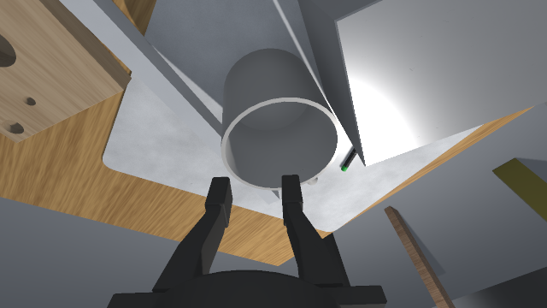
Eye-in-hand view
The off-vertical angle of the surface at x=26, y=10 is 90 degrees.
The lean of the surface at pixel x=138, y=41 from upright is 1 degree.
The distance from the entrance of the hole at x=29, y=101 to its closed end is 5 mm.
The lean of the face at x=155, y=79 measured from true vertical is 90 degrees.
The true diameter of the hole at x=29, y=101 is 9 mm.
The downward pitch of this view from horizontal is 47 degrees.
